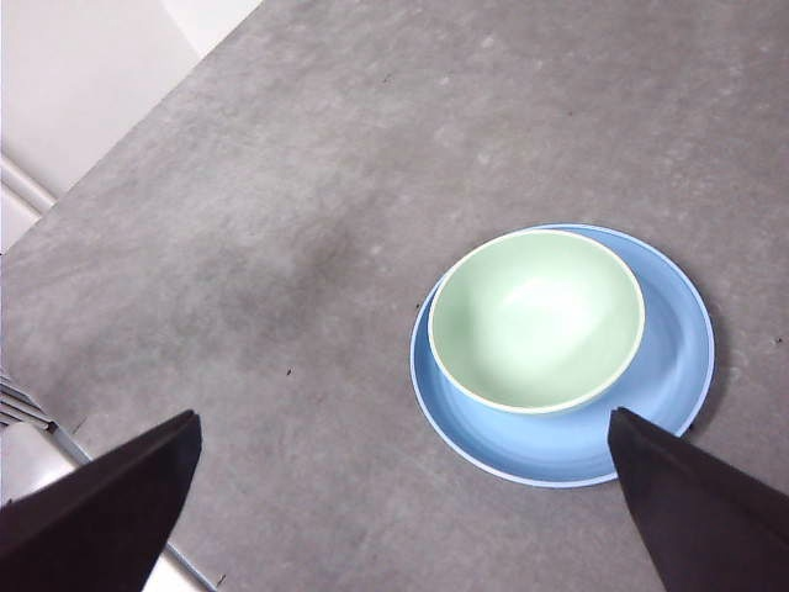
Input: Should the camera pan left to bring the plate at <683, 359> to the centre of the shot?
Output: No
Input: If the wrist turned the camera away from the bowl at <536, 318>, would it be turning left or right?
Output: Left
